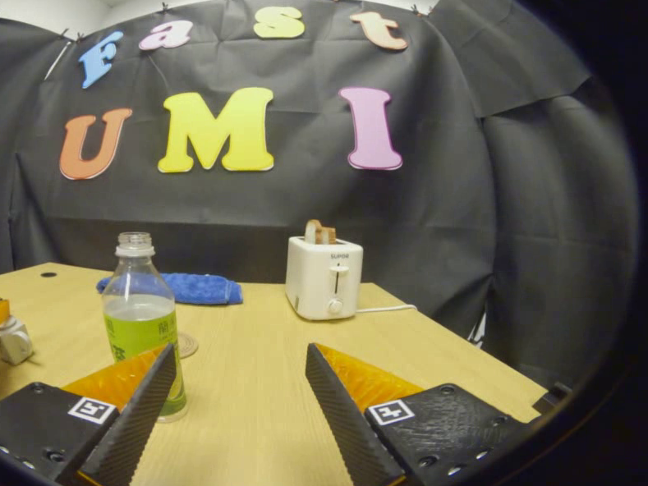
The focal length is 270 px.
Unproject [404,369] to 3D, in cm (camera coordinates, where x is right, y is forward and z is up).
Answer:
(13.0, 32.4, -20.0)

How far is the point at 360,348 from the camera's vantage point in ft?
1.291

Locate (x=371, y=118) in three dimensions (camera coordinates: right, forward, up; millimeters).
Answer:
(170, 705, 415)

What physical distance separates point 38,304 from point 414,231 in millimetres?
991

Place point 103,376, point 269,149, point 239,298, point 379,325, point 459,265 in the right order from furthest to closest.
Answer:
1. point 459,265
2. point 269,149
3. point 239,298
4. point 379,325
5. point 103,376

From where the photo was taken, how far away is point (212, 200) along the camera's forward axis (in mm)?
667

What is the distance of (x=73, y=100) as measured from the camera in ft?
1.797

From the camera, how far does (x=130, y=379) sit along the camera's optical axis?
7.7cm

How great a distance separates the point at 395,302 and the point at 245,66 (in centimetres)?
92.2

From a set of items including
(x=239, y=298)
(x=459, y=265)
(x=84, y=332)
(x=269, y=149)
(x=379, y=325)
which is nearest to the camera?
(x=84, y=332)

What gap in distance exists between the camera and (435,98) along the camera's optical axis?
711 mm

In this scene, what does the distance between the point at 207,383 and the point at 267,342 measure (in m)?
0.148

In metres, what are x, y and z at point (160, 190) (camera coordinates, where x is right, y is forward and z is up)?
(-0.469, 0.638, 0.178)

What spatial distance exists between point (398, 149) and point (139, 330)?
2.573 feet

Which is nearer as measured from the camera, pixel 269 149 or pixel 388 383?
pixel 388 383

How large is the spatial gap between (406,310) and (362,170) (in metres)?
0.438

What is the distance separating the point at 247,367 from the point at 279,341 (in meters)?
0.098

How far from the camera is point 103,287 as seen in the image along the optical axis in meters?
0.443

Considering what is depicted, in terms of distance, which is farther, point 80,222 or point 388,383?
point 80,222

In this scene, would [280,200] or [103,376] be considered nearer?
[103,376]

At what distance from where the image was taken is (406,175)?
0.733 m

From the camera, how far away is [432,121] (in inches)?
28.27

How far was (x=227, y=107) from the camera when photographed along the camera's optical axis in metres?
0.656
